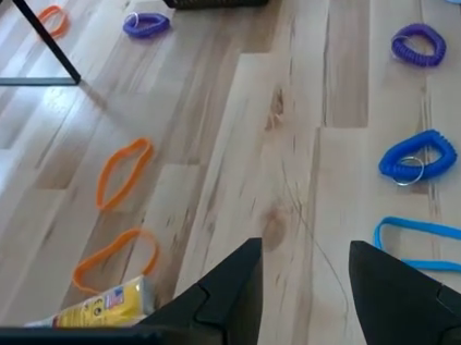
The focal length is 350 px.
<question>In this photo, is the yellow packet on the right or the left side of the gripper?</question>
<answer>Left.</answer>
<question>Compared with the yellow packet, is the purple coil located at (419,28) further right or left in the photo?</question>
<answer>Right.</answer>
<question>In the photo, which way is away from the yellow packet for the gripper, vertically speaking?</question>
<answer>Up.</answer>
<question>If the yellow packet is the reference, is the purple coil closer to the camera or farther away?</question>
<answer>Farther.</answer>
